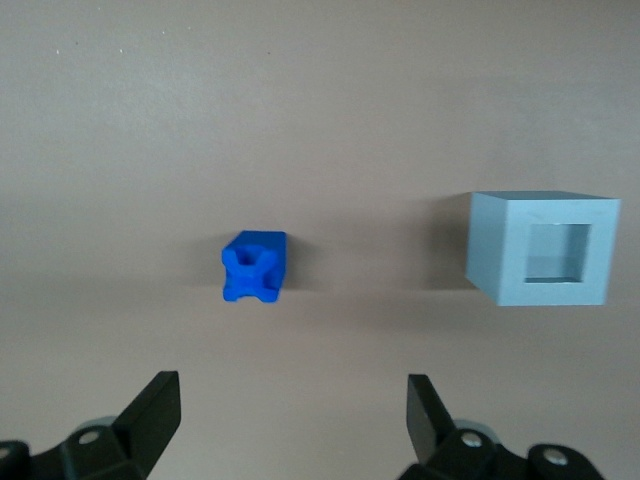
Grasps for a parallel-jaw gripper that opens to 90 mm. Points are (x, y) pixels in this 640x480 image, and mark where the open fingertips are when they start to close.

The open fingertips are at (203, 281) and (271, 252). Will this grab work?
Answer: No

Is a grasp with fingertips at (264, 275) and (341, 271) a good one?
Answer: No

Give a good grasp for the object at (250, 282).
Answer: [[215, 268], [292, 268]]

